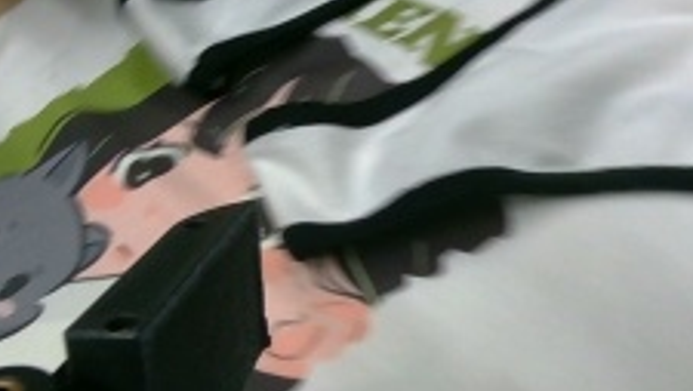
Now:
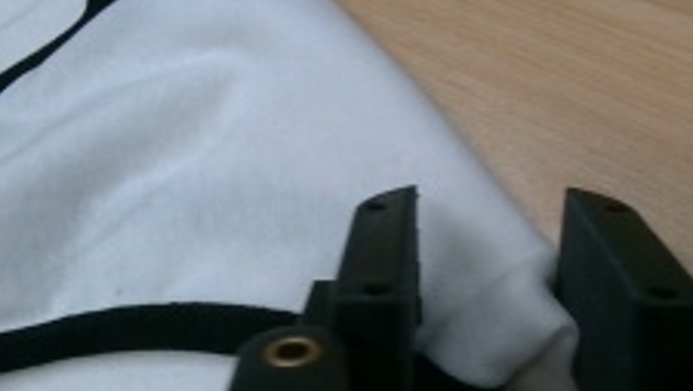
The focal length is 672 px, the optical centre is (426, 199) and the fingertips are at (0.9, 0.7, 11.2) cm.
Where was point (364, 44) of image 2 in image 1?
out of view
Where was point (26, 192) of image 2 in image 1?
[568, 87]
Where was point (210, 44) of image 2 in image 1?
[682, 11]
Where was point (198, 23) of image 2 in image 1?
out of view
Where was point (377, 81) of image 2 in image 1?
out of view
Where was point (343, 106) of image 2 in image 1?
out of view
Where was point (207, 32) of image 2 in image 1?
[678, 3]
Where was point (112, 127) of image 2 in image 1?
[623, 54]
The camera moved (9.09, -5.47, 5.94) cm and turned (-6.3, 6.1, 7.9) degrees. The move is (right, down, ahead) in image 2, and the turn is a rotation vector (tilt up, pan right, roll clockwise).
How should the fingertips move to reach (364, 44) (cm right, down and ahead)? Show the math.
In image 1: out of view, so can't triangulate
Estimated depth ≈ 14.0 cm
Right of the camera = (x - centre x) · depth / focal length = (364 - 426) · 14.0 / 672 = -1.3 cm
Down from the camera = (y - centre y) · depth / focal length = (44 - 199) · 14.0 / 672 = -3.2 cm
Offset = (right, down, depth) - fingertips = (-1.3, -3.2, 14.0) - (0.9, 0.7, 11.2) = (-2.2, -3.9, 2.8) cm
Would closing now pinch that exact spot? no
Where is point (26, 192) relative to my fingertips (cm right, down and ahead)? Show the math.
In image 1: (568, 87)
Lens distortion: small
With the camera's turn undone = (568, 87) rotated by (6.3, -6.1, -7.9) degrees = (476, -2)
Disparity in x = 476 - 26 = 450 px
Pixels from centre = 476 - 426 = 50 px
Depth = (focal length · move right - pixels from centre · move ahead) / disparity = (672 · 9.09 - 50 · 5.94) / 450 = (6108.48 - 297) / 450 = 5811.48 / 450 = 12.9 cm
Right of the camera = (x - centre x) · depth / focal length = (26 - 426) · 12.9 / 672 = -7.7 cm
Down from the camera = (y - centre y) · depth / focal length = (192 - 199) · 12.9 / 672 = -0.1 cm
Offset = (right, down, depth) - fingertips = (-7.7, -0.1, 12.9) - (0.9, 0.7, 11.2) = (-8.6, -0.8, 1.7) cm
Would closing now pinch that exact spot? no
